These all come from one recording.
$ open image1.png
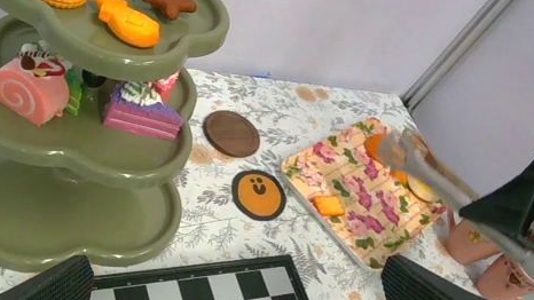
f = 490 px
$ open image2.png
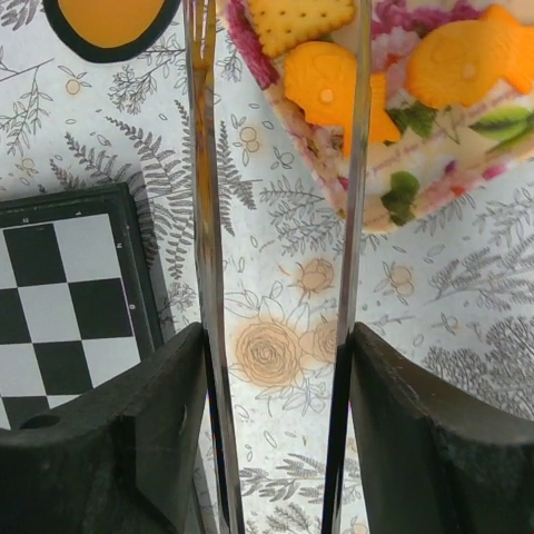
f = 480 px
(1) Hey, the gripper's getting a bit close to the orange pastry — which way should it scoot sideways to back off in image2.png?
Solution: Left.
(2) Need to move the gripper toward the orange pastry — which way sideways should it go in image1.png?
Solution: Left.
